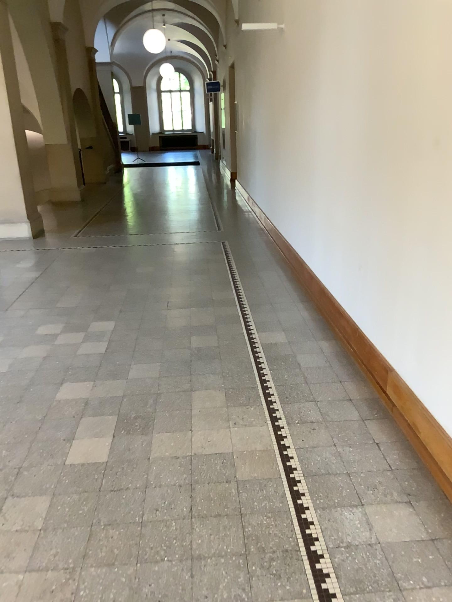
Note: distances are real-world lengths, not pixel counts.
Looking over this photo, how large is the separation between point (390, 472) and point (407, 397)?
15.5 inches

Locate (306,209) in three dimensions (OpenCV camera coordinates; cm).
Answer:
(73, -77, 455)

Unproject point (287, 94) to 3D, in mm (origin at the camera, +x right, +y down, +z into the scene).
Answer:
(611, -1970, 4934)

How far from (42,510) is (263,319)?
231 centimetres

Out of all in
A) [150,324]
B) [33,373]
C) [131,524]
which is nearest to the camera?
[131,524]

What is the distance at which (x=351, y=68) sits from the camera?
3143 mm

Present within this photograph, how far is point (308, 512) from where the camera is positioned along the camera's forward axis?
2033 mm

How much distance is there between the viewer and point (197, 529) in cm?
197

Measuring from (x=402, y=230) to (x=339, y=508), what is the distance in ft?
4.40

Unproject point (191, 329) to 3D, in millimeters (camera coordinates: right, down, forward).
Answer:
(-264, 269, 3867)

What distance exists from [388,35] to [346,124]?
821mm

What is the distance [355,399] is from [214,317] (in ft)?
5.08

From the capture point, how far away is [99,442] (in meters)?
2.52

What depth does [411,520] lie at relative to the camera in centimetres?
199

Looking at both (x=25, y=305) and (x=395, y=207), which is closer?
(x=395, y=207)

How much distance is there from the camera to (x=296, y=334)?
375 centimetres

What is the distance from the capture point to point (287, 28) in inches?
190

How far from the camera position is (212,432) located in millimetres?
2584

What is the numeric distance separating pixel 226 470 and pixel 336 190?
2200mm

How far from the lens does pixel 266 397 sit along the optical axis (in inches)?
114

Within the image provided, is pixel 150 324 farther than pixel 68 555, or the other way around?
pixel 150 324

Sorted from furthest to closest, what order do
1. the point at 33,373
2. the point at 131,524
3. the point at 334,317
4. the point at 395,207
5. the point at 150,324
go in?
the point at 150,324 → the point at 334,317 → the point at 33,373 → the point at 395,207 → the point at 131,524

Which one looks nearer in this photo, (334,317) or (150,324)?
(334,317)
